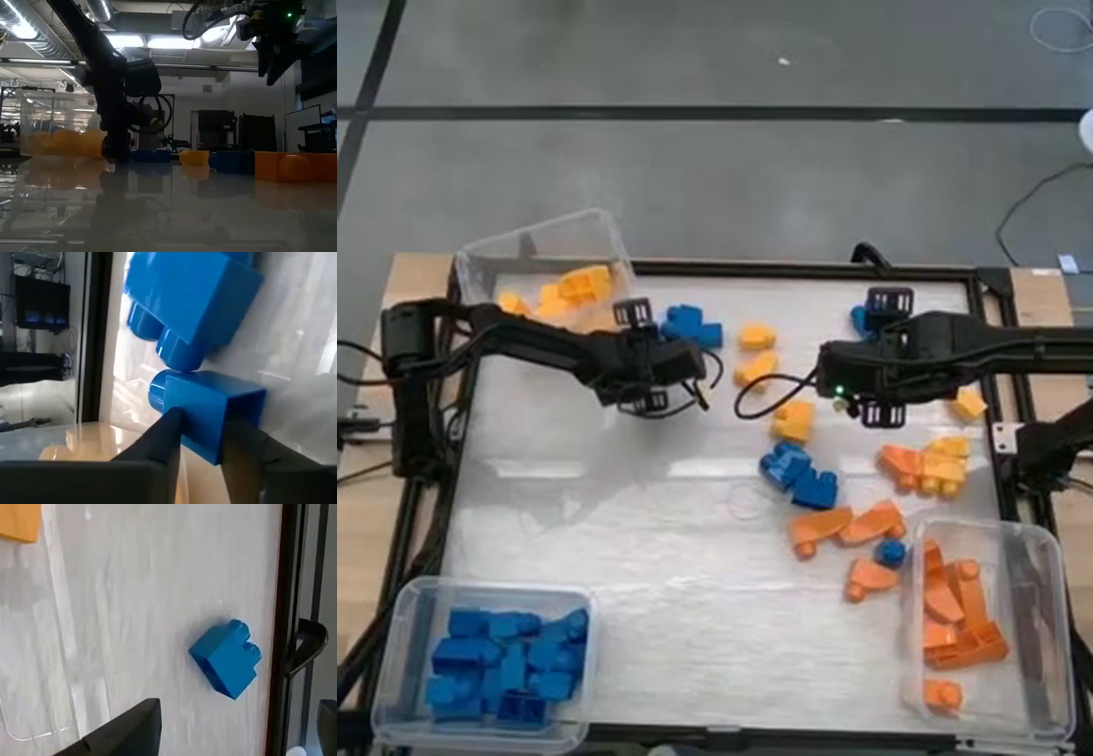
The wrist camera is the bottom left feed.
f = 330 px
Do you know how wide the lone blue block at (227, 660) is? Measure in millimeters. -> Approximately 60 millimeters.
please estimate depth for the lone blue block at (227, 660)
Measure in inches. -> It's roughly 12.6 inches from the lens.
